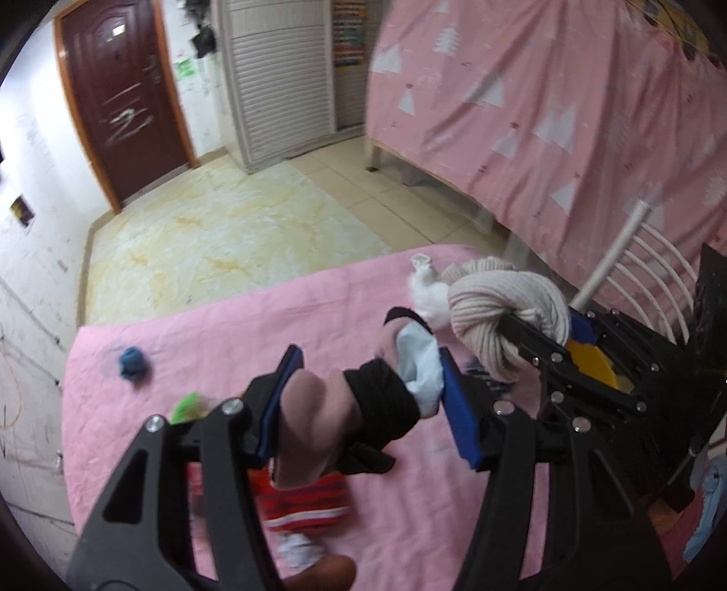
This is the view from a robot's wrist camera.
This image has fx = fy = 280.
Range to pixel [348, 145]? Report lengths in feet. Number only. 6.7
depth from camera for pixel [172, 308]
Report lengths in feet. Number only. 3.7
camera to pixel [383, 201] distance pls
Report lengths in feet. Number only. 5.2
Answer this for the image: pixel [313, 121] closer to the camera than pixel [591, 326]? No
How much distance separates the camera from pixel [438, 121]? Report lengths in feet. Number only. 3.9
